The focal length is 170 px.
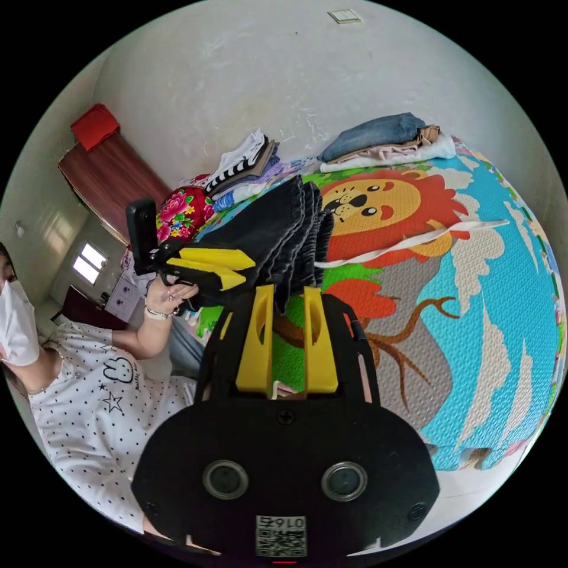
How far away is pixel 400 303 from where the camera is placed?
16.1 cm

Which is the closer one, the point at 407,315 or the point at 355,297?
the point at 407,315

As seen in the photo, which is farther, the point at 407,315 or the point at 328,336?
the point at 407,315

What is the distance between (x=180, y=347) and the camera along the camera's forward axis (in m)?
0.58

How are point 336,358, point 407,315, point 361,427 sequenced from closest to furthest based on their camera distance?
point 361,427, point 336,358, point 407,315

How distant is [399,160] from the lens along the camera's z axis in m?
0.31

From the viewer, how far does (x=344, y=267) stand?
0.764 feet

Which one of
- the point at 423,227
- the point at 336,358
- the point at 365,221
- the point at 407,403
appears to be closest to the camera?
the point at 336,358

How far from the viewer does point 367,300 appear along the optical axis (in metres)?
0.19

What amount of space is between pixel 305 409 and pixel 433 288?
19.4cm

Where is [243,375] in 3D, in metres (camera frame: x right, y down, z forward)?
(-0.018, 0.036, 0.062)

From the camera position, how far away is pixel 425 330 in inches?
5.17

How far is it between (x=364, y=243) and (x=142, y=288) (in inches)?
41.60

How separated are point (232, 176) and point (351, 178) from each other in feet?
1.93

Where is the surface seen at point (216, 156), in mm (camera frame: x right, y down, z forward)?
(-482, -914, 874)

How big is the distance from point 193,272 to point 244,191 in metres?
0.73

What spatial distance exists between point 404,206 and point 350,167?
0.986ft

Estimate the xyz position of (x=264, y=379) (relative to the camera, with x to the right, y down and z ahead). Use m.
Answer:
(-0.009, 0.036, 0.061)

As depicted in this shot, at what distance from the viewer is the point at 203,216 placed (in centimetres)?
93.2

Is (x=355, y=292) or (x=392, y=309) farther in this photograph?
(x=355, y=292)

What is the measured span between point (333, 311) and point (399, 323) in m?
0.11

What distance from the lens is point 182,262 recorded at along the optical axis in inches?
6.59

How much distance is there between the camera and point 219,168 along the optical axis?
0.79m
